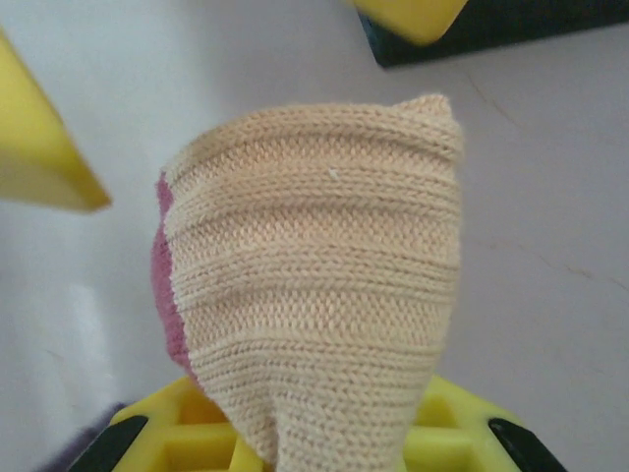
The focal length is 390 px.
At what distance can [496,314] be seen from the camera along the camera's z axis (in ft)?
0.804

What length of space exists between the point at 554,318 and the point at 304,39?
11.21 inches

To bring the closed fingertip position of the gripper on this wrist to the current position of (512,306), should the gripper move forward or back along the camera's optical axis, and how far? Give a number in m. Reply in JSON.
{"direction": "forward", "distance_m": 0.153}

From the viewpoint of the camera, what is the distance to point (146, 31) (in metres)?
0.327

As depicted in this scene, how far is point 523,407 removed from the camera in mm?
225

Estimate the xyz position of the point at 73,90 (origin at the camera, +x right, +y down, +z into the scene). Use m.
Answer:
(-0.190, -0.115, 0.303)

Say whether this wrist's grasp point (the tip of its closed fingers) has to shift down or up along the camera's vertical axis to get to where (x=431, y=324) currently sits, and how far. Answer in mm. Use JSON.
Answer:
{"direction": "up", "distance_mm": 21}

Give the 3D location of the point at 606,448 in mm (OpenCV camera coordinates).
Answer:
(168, 121, 218)

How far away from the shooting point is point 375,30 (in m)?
0.300

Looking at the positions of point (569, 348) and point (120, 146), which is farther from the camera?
point (120, 146)

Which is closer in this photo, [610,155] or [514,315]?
[514,315]

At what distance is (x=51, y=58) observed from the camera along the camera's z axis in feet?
1.033

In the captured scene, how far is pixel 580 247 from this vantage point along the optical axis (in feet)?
0.862

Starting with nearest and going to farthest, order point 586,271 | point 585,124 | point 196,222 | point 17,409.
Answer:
point 196,222 → point 17,409 → point 586,271 → point 585,124

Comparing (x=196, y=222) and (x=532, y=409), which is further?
(x=532, y=409)

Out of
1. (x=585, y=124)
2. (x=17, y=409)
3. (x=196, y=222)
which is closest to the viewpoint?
(x=196, y=222)

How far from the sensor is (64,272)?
249mm

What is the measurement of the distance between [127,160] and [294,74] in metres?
0.146

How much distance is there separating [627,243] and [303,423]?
0.307 m

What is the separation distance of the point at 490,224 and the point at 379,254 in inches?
9.63

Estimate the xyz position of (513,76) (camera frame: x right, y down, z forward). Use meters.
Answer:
(0.166, -0.132, 0.316)

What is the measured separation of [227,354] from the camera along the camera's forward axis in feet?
0.180

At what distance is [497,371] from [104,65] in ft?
1.208

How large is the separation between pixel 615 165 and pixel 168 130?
338 millimetres

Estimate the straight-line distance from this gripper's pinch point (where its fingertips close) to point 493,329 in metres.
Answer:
0.187

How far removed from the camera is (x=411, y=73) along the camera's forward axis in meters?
0.315

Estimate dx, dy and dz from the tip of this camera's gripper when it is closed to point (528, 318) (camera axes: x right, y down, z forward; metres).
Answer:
(0.136, 0.019, 0.150)
